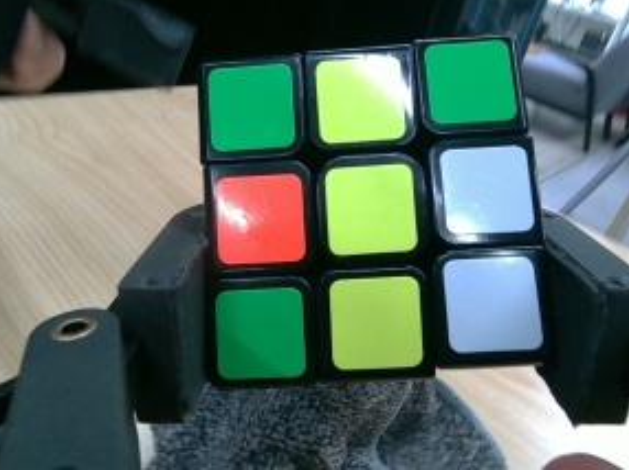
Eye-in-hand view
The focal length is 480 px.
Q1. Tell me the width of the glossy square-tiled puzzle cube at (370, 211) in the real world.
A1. 5.8 centimeters, roughly.

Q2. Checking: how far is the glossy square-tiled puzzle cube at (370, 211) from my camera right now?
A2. I'd say 8.3 centimeters.

